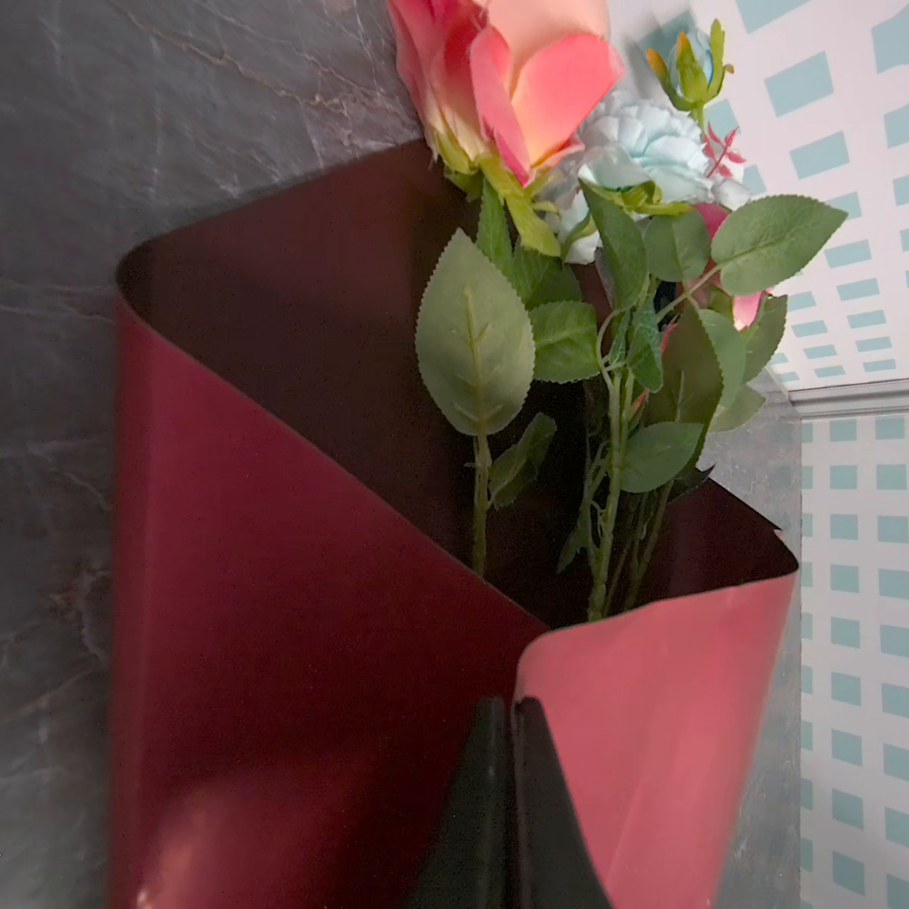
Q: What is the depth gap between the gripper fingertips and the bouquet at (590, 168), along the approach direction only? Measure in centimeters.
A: 15.9
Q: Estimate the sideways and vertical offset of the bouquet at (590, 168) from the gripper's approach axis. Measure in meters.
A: right: 0.035, then up: 0.087
